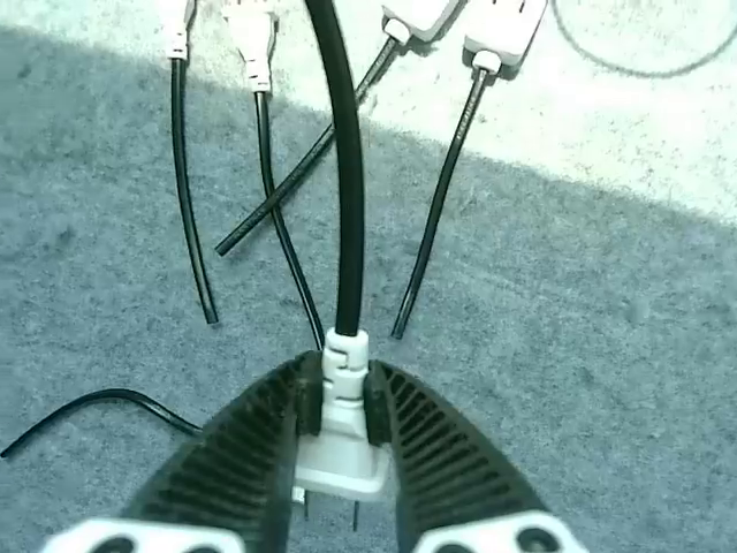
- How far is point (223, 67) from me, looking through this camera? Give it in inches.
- 9.8 inches
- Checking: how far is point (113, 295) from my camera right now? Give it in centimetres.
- 26.3 centimetres
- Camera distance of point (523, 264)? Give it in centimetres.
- 24.4 centimetres
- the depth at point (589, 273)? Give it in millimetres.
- 242 millimetres
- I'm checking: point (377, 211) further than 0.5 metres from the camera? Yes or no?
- no
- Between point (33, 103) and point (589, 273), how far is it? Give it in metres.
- 0.284 metres
